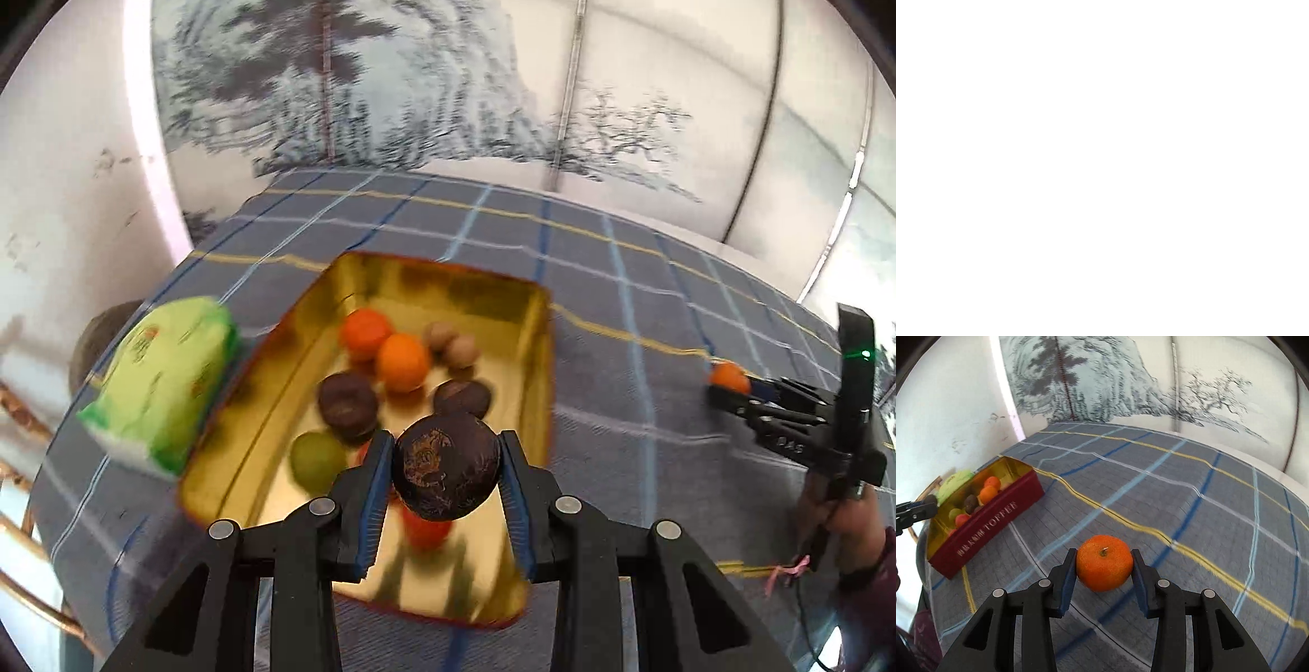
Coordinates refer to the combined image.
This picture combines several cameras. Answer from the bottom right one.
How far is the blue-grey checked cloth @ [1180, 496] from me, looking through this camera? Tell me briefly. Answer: I'd estimate 8.2 inches.
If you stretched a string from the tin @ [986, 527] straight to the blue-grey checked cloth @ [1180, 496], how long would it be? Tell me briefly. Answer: The distance is about 11.1 inches.
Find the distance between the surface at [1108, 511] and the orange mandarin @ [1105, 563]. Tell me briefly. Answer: That's roughly 4.5 inches.
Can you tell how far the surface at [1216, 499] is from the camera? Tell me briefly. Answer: 7.7 inches.
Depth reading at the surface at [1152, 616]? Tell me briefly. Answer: About 2.4 inches.
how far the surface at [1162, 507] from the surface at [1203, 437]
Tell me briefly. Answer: roughly 19.1 inches
